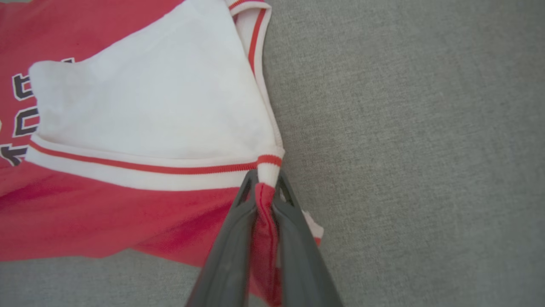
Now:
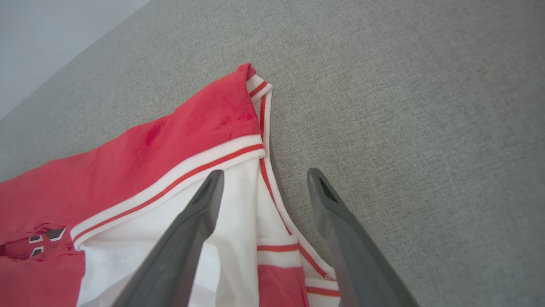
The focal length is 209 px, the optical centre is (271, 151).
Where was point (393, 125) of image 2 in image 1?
[405, 148]
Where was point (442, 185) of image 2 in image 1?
[445, 226]
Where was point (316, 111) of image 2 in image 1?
[319, 114]
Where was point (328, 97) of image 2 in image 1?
[337, 100]
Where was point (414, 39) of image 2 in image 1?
[442, 51]
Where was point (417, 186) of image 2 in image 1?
[420, 224]
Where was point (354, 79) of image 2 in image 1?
[369, 85]
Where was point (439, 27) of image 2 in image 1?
[470, 44]
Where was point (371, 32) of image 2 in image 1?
[397, 31]
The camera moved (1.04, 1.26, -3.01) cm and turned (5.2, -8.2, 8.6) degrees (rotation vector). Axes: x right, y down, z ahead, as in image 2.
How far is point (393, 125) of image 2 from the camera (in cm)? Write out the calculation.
Match in image 1: (405, 148)
Lens distortion: small
Corrected for the turn = (405, 148) rotated by (-5.2, 8.2, -8.6) degrees = (451, 143)
Parallax in x = 451 - 393 = 58 px
Pixels from centre = 451 - 271 = 180 px
Depth = (focal length · move right - pixels from centre · move ahead) / parallax = (209 · 1.04 - 180 · (-3.01)) / 58 = (217.36 - (-541.8)) / 58 = 759.16 / 58 = 13.1 cm
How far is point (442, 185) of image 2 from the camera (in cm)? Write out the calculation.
Match in image 1: (445, 226)
Lens distortion: too large to triangulate
Estimated depth ≈ 11.6 cm
